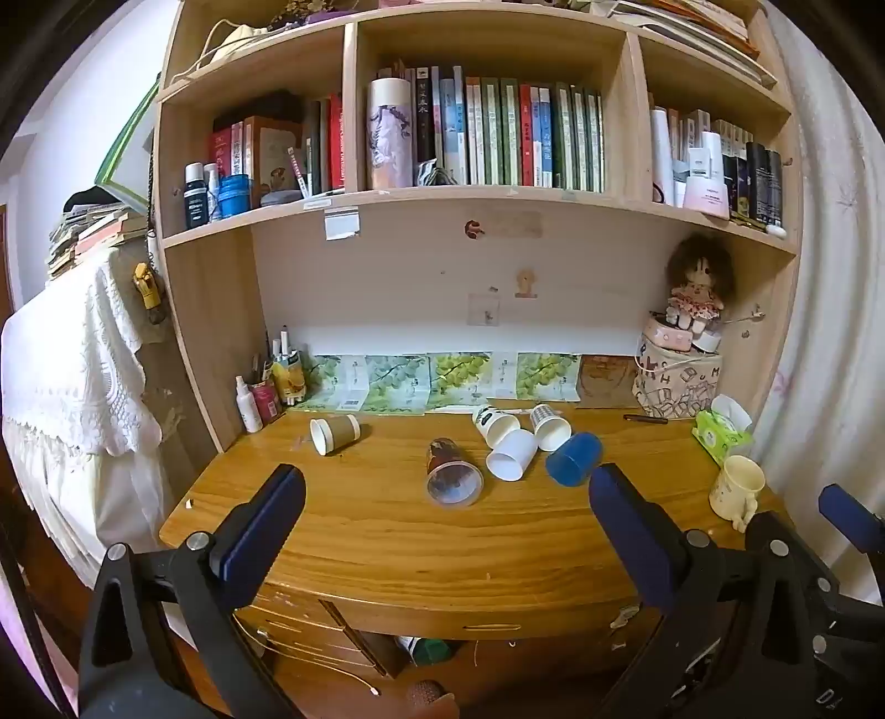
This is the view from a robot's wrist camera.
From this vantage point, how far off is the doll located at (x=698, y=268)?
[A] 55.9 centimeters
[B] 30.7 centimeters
A

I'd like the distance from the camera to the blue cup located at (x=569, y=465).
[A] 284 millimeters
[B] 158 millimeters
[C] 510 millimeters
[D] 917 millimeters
C

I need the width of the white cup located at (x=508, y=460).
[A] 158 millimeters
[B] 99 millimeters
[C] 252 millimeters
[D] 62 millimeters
D

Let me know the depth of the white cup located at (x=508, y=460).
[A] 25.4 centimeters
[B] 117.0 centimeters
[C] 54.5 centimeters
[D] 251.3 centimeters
C

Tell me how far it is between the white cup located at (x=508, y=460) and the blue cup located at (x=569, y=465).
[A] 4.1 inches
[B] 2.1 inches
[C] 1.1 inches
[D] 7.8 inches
A

